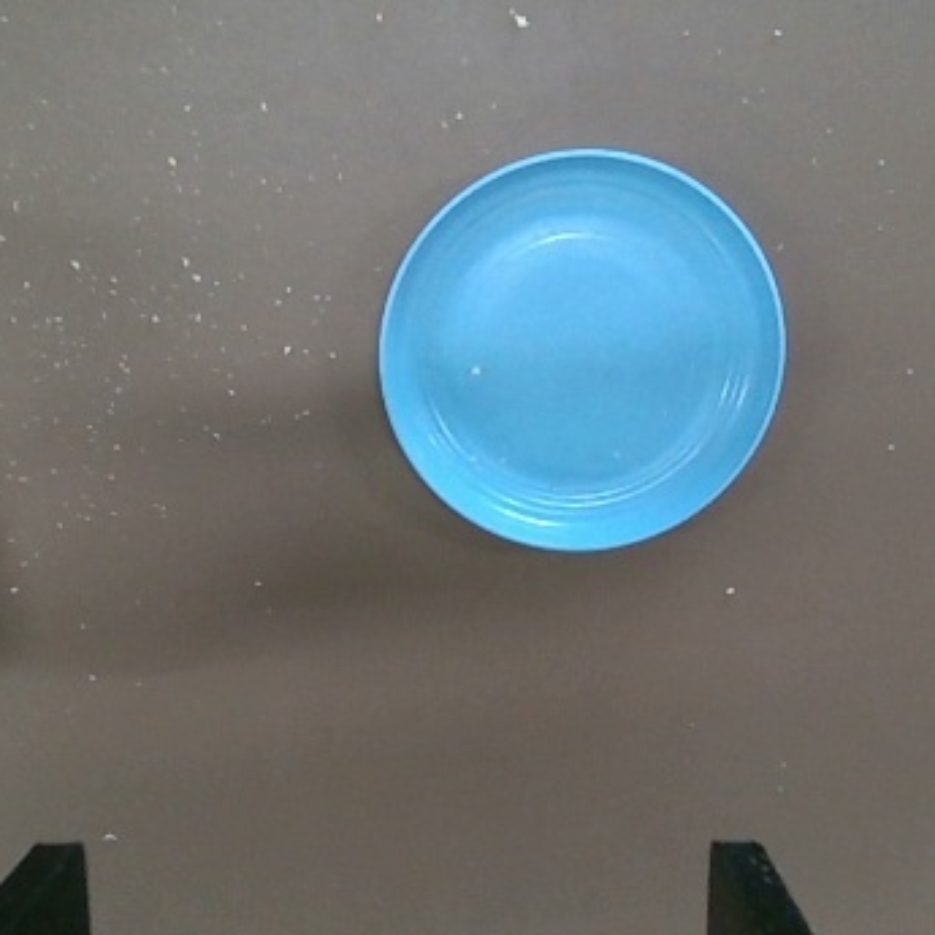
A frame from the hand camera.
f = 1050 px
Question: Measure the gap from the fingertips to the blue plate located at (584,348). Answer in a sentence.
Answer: The blue plate located at (584,348) lies roughly 15.3 inches from the fingertips.

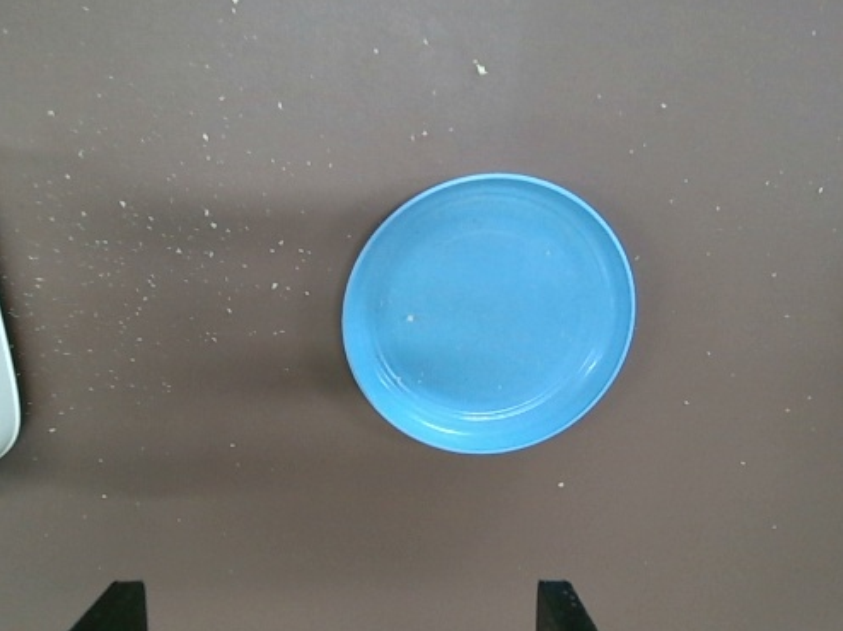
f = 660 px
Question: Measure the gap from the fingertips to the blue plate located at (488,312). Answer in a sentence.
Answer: The blue plate located at (488,312) lies roughly 12.6 inches from the fingertips.

